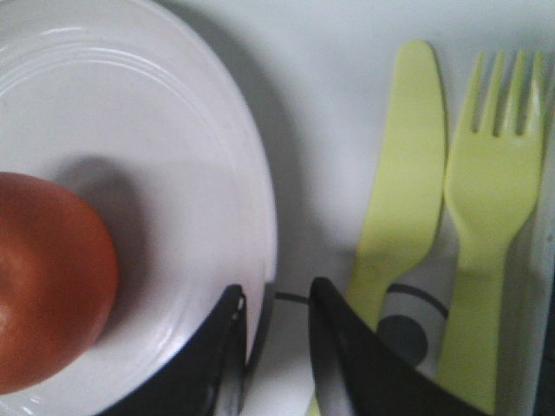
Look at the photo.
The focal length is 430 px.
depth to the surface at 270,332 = 5.8 inches
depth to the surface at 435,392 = 2.6 inches
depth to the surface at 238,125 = 5.8 inches
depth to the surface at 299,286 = 5.7 inches
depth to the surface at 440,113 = 5.3 inches
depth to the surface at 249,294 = 5.6 inches
